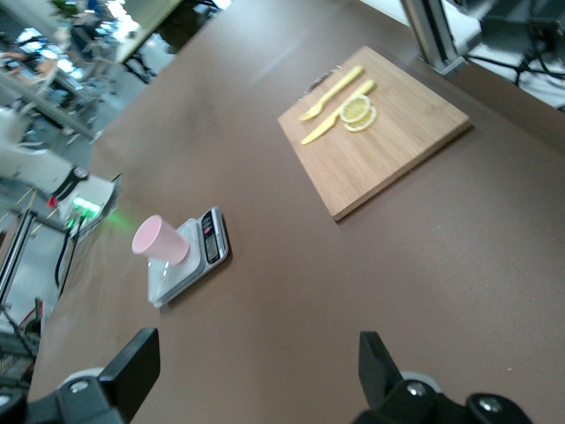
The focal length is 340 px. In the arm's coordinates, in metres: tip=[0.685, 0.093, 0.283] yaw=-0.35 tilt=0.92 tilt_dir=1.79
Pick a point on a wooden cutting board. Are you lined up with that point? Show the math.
Wooden cutting board: at (397, 150)
Spot straight below the gripper: (430, 395)
Offset right in the image ≈ 0.037 m (measured parallel to the ground, though from here the point appears left of the landing spot)
Offset up in the image ≈ 0.328 m
Image right, in the arm's axes = (cos(yaw), sin(yaw)) = (cos(-0.35), sin(-0.35)) = (0.939, -0.343)
Image up, in the arm's axes = (-sin(yaw), cos(yaw)) = (0.343, 0.939)
Move = offset right × image right + offset up × image up = 0.037 × (0.939, -0.343) + 0.328 × (0.343, 0.939) = (0.147, 0.295) m
Goal = tip + move = (0.685, 0.093) + (0.147, 0.295) = (0.832, 0.388) m
Length of the move = √(0.147² + 0.295²) = 0.330 m
Lined up (within 0.02 m)? 0.330 ≥ 0.02, so no
